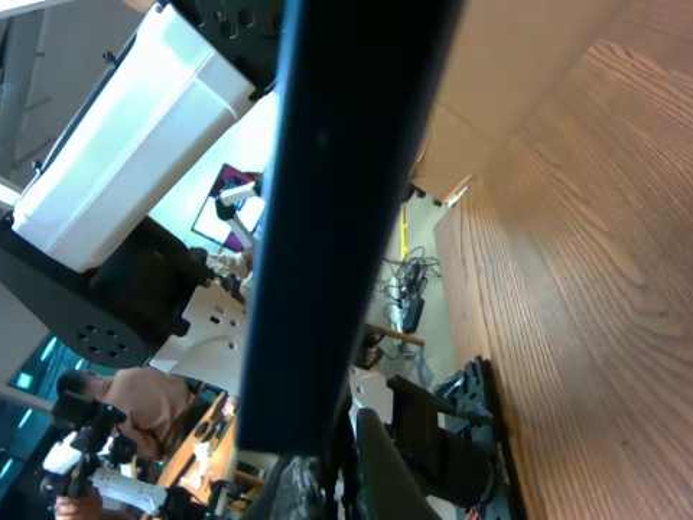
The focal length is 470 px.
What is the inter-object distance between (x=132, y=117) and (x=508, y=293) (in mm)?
515

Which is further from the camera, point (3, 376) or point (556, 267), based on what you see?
point (3, 376)

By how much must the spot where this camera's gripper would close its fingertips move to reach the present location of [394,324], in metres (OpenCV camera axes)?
(0.282, 0.340, 2.633)

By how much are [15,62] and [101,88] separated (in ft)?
12.090

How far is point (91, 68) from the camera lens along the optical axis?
3.451m

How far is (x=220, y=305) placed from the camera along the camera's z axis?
0.354 meters

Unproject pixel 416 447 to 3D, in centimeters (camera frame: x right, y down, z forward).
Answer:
(6.0, 16.1, 40.1)

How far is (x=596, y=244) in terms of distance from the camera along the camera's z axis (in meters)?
0.517

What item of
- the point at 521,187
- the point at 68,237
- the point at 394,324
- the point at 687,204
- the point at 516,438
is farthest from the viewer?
the point at 394,324

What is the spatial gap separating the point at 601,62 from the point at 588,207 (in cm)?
27.8

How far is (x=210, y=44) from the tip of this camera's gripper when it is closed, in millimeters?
177

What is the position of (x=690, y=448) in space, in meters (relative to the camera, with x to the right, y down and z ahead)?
(0.251, 0.137, 0.334)

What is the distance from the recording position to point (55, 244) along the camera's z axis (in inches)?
11.19

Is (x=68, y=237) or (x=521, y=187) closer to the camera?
(x=68, y=237)

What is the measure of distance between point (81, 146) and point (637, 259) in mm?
481

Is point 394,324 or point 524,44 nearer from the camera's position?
point 524,44

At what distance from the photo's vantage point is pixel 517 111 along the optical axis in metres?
0.812

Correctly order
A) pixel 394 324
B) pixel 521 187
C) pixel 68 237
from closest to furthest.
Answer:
pixel 68 237 < pixel 521 187 < pixel 394 324

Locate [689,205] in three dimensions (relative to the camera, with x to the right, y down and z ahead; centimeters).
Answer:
(32.4, -5.1, 43.3)

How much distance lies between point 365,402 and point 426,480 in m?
0.097

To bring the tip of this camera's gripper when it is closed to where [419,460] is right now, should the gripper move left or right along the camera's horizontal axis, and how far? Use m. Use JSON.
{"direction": "right", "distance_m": 0.062}

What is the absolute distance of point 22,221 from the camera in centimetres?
28.0

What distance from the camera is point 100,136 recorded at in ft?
0.787

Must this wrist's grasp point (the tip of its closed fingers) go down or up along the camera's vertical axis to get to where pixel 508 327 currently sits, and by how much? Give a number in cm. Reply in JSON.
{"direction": "down", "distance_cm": 5.0}

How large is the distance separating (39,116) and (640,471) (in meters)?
4.312

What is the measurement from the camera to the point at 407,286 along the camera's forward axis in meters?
2.811

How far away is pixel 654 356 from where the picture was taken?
0.393 meters
